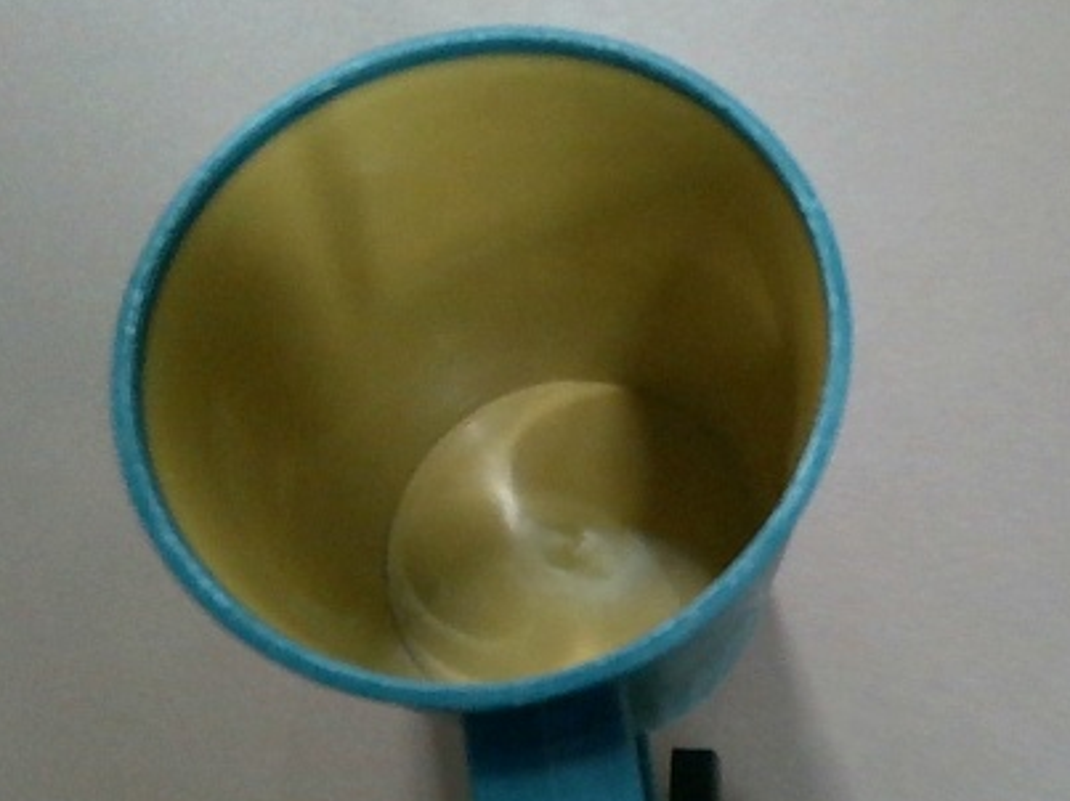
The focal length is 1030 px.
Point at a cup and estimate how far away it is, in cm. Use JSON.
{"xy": [484, 340], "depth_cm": 18.5}
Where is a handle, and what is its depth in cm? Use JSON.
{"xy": [558, 767], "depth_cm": 11.2}
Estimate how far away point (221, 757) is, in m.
0.220
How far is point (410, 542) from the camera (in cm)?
20.2
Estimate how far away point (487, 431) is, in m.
0.207
